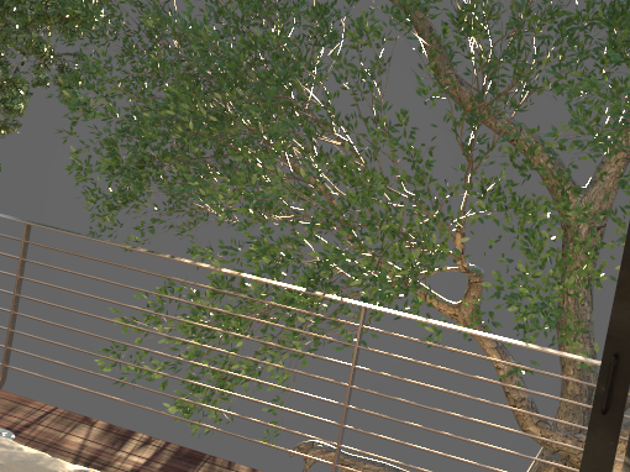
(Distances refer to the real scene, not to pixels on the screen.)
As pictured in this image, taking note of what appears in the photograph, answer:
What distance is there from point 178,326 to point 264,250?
5.64 feet

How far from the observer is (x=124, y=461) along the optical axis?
439cm

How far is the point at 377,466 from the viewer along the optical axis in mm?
12659

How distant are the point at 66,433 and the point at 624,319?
2549 mm

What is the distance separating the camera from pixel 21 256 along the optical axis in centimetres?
503

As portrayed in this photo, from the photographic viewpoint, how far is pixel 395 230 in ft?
23.0

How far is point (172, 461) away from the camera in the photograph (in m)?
4.48

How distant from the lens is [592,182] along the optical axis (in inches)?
475

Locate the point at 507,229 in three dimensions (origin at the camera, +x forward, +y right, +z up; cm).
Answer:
(738, 131, 5)

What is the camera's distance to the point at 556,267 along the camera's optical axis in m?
7.39

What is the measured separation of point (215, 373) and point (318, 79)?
2.40 m

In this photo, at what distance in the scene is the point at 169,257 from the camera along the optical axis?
4.73 meters

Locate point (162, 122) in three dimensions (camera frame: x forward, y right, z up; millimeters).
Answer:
(9884, -1370, 1022)

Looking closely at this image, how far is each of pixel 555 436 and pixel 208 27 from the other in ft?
18.3

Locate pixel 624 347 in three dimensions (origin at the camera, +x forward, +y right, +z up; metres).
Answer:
(2.99, 0.85, -0.31)

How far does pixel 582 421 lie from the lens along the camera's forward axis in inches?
469
